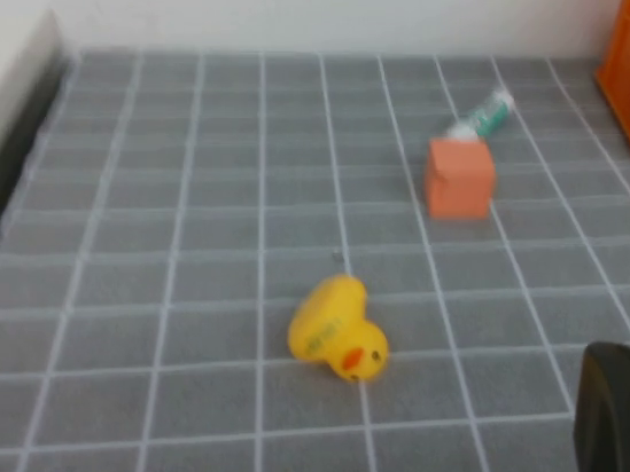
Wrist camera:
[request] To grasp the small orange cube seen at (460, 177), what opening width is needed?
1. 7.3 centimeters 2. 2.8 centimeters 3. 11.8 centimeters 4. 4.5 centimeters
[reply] 4
